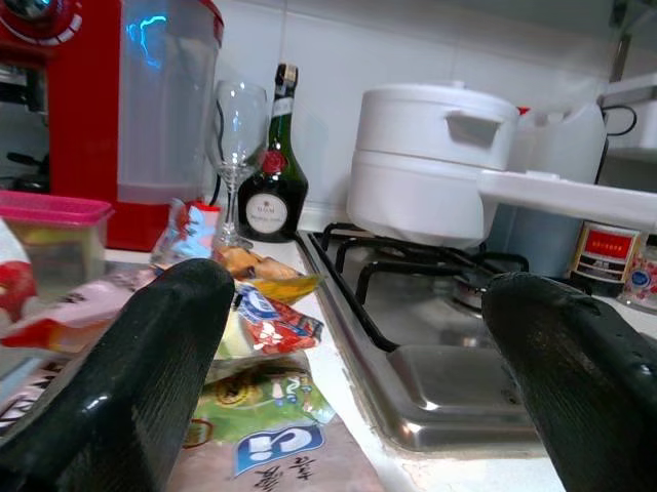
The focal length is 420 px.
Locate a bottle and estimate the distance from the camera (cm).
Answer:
(275,170), 56.5 cm

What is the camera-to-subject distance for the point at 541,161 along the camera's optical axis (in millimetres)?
567

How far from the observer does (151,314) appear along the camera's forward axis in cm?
6.7

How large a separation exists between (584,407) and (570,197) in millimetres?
391

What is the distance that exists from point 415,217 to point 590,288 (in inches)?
11.44

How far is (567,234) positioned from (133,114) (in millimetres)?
562

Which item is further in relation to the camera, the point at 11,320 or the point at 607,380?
the point at 11,320

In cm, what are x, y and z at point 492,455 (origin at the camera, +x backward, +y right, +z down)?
(-19.6, 7.7, 10.1)

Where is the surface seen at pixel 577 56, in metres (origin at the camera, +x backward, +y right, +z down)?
(-0.759, 0.454, -0.341)

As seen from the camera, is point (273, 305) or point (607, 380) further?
point (273, 305)

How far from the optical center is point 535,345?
82 millimetres

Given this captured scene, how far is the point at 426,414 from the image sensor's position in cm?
20.6

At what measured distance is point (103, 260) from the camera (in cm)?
32.2

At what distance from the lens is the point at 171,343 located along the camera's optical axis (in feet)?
0.223

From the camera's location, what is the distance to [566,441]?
7.4 cm

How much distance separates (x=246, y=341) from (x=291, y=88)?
0.483m

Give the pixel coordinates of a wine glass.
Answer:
(236, 132)

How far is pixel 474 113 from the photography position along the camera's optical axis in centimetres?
43.9

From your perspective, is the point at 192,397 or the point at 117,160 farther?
the point at 117,160
